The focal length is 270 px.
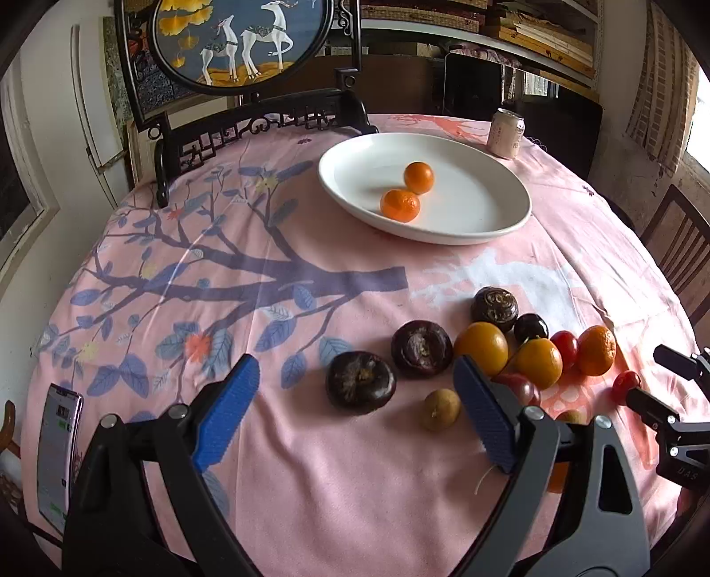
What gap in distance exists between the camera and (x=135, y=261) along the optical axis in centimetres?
25.2

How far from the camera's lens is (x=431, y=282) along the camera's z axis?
0.729 ft

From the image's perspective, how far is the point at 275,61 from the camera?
328 mm

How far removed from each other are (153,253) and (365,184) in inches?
10.75

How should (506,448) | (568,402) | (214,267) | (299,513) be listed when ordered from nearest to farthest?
(506,448)
(299,513)
(568,402)
(214,267)

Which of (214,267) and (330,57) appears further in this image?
(330,57)

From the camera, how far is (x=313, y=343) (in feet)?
0.616

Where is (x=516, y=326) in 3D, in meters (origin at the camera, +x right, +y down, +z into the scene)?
(0.121, 0.034, 0.178)

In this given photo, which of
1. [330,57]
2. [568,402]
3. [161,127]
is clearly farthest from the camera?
[330,57]

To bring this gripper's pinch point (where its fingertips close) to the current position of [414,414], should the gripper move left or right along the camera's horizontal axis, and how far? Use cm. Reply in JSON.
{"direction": "right", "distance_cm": 3.7}

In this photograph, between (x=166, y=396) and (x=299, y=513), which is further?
(x=166, y=396)

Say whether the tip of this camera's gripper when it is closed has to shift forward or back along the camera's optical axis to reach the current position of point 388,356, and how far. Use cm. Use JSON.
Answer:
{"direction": "forward", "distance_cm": 5.1}

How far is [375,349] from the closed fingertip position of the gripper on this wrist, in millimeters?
58

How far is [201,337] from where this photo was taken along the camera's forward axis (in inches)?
7.35

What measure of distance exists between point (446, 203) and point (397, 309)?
0.158m

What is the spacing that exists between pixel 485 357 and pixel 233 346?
0.173 meters

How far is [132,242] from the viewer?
27.7 centimetres

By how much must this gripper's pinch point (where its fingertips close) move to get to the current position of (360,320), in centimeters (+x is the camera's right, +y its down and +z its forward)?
(0.4, -0.6, 7.0)

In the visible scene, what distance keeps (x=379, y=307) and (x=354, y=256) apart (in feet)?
0.188

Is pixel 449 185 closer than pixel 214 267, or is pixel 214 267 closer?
pixel 214 267

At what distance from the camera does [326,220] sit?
27.3 cm

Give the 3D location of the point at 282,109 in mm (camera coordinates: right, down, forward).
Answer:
(-126, -299, 395)

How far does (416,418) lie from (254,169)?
14.89 inches

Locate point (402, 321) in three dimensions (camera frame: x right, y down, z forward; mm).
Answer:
(35, 30, 199)

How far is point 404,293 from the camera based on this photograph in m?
0.216

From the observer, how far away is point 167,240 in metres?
0.272

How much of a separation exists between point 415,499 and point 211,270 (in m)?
0.249
